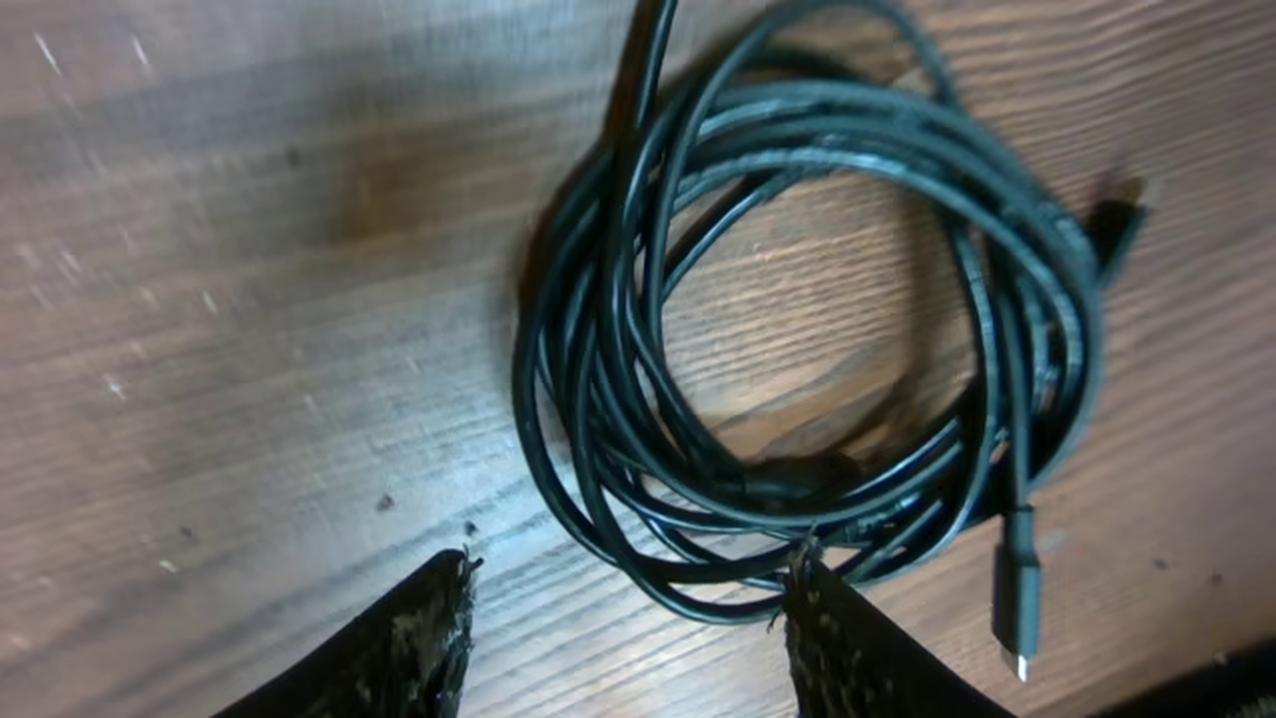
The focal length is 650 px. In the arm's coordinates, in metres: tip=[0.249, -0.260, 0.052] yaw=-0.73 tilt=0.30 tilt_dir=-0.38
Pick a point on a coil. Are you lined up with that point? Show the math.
Coil: pixel (559, 369)
Spot straight below the gripper: (571, 436)
Offset right in the picture ≈ -0.001 m
Offset up in the picture ≈ 0.014 m
Picture right, in the arm's axes = (cos(yaw), sin(yaw)) = (cos(-0.73), sin(-0.73)) = (0.745, -0.667)
Picture up, in the arm's axes = (-sin(yaw), cos(yaw)) = (0.667, 0.745)
Move = offset right × picture right + offset up × picture up = -0.001 × (0.745, -0.667) + 0.014 × (0.667, 0.745) = (0.009, 0.011) m
Goal = tip + move = (0.249, -0.260) + (0.009, 0.011) = (0.258, -0.249) m
Length of the move = √(0.009² + 0.011²) = 0.014 m
Lined up (within 0.02 m)? 0.014 < 0.02, so yes
